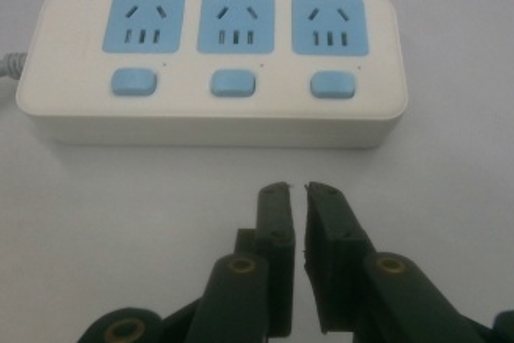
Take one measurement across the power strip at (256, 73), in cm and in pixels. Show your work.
Real span: about 16.4 cm
Opposite edges: (24, 73), (403, 73)
Span in pixels = 403 - 24 = 379 px
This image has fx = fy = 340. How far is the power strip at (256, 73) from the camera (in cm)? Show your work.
Distance = focal length * real span / span in pixels = 340 * 16.4 / 379 = 14.7 cm
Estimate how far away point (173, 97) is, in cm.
14.2
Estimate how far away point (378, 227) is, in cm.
15.5
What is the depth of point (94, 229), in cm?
15.3
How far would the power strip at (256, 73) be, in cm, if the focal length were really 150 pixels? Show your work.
Distance = focal length * real span / span in pixels = 150 * 16.4 / 379 = 6.5 cm
